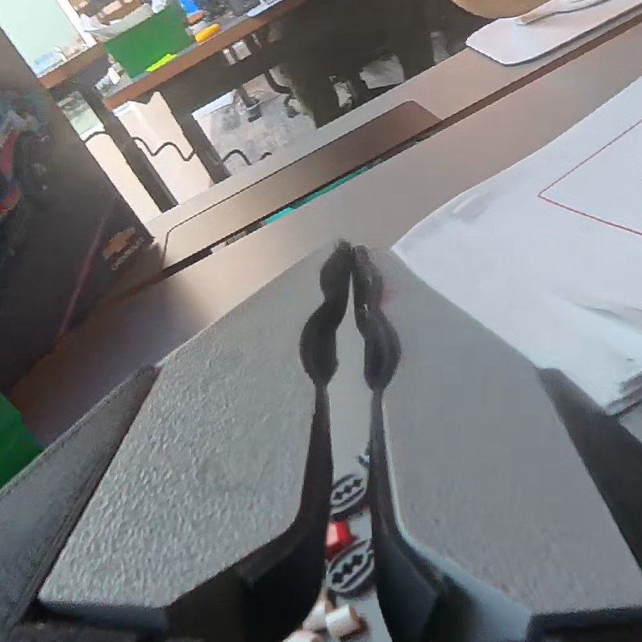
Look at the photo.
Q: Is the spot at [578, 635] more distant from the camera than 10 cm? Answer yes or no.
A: No
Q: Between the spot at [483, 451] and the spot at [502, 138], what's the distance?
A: I'd say 37.9 cm.
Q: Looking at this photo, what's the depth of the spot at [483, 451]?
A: Looks like 8.1 cm.
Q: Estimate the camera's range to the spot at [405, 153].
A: Somewhere near 48.4 cm.
